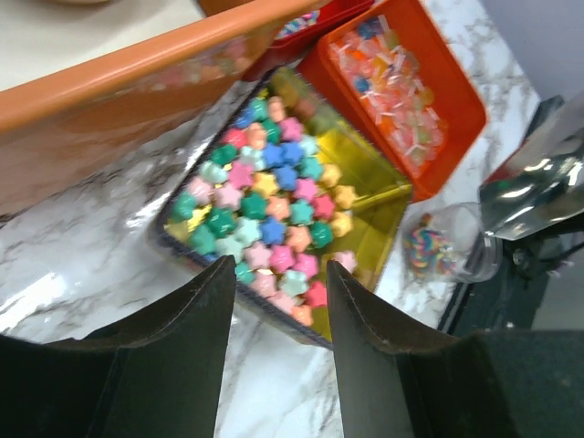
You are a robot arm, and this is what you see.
I need the approach-axis distance from the fingertips to the tray at pixel column 384, row 189.
[A] 118 millimeters
[B] 172 millimeters
[C] 81 millimeters
[D] 56 millimeters
[B]

how far left or right do the fingers have to go to be in line with the tray at pixel column 384, row 189
[A] right by 96 millimeters
[B] left by 96 millimeters
[A]

